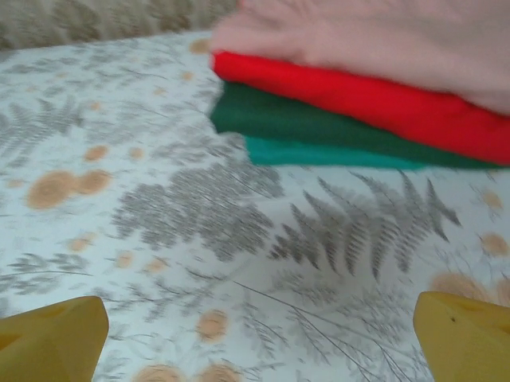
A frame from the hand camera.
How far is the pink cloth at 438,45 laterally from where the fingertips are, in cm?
Right: 12.6 centimetres
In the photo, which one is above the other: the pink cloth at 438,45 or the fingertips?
The pink cloth at 438,45
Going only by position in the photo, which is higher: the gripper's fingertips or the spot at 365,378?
The gripper's fingertips
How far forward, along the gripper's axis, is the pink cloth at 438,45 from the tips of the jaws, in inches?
About 6.6 inches
